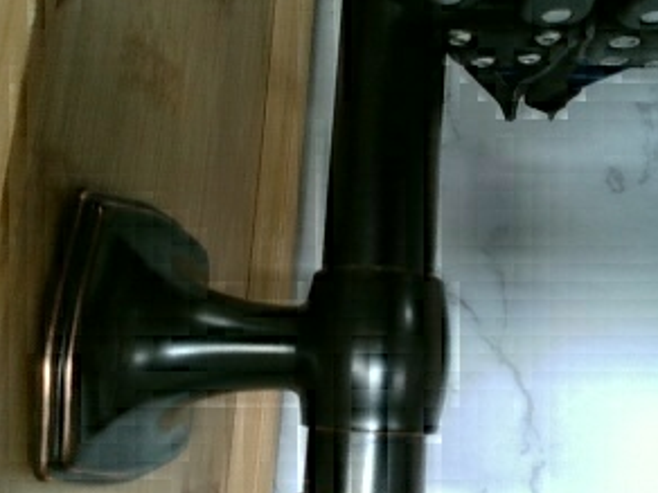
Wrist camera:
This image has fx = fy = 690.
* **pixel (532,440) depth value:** 18.2 centimeters
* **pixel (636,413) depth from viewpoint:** 17.6 centimeters
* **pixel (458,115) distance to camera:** 20.2 centimeters
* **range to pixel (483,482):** 18.3 centimeters
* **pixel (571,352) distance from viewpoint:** 18.3 centimeters
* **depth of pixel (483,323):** 19.0 centimeters
